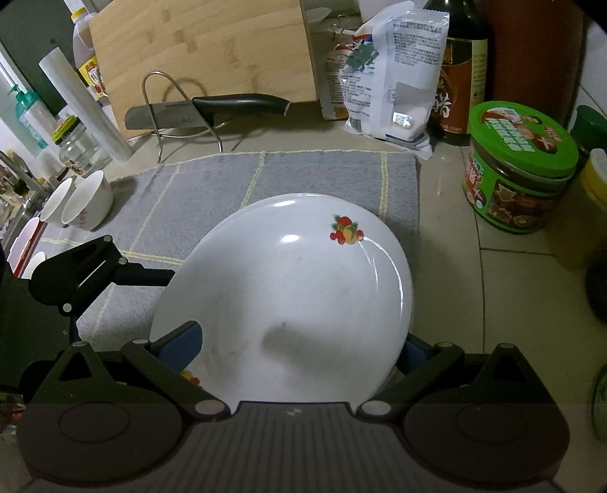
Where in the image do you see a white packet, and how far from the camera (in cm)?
(391,80), 21.9 cm

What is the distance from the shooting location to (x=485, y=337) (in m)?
0.16

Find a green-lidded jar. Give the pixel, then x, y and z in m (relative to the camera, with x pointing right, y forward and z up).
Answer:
[520, 167], at (0.154, 0.138, 0.062)

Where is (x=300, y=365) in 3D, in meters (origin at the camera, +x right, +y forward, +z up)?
(0.004, 0.149, -0.060)

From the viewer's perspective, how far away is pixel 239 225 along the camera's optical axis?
0.643 ft

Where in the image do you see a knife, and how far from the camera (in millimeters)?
(228,108), 293 millimeters

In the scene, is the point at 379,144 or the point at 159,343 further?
the point at 379,144

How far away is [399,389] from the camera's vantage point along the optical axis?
0.06 metres

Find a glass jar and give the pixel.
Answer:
[78,148]

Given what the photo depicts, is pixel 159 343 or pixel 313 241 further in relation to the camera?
pixel 313 241

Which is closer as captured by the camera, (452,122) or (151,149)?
(452,122)

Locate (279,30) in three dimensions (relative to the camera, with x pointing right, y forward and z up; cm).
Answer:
(-1.6, 22.9, 24.6)

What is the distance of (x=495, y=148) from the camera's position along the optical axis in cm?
14.8

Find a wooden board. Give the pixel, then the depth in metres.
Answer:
(205, 49), 0.262 metres

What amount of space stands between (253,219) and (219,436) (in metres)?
0.16

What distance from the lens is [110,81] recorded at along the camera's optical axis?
318 mm

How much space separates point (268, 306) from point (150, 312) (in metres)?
0.15

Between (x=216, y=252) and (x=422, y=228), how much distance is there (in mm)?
166

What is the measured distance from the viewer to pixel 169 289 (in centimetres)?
18.4

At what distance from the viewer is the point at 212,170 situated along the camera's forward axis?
343 mm

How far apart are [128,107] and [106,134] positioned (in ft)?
0.38

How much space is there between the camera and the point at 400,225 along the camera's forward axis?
224 millimetres
